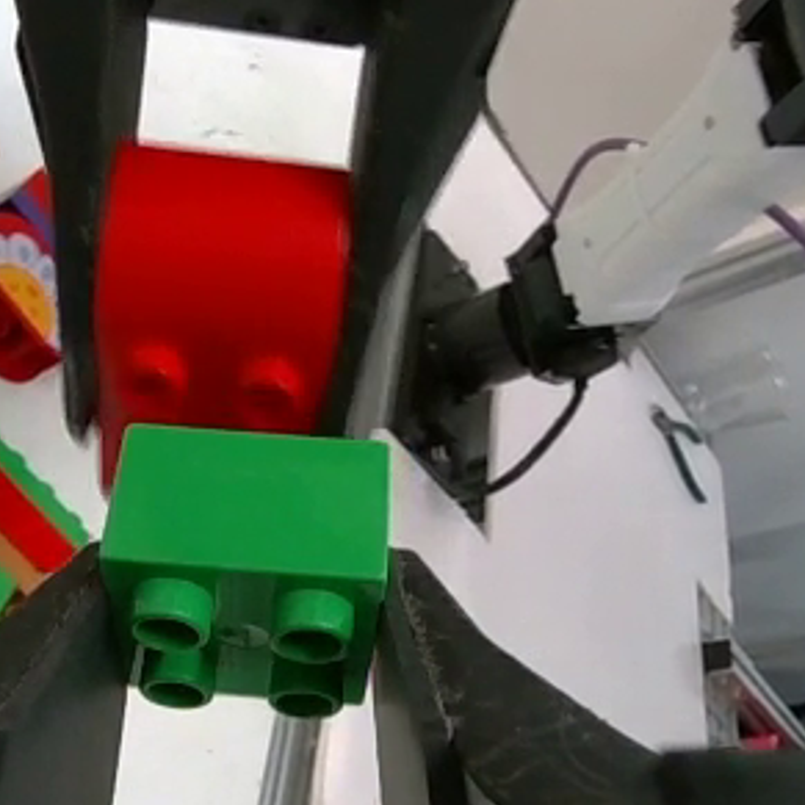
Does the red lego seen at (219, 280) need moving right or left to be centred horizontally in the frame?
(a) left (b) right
b
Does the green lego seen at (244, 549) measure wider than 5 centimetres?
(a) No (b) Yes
a
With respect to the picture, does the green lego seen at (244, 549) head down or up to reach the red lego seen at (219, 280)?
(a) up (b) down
a
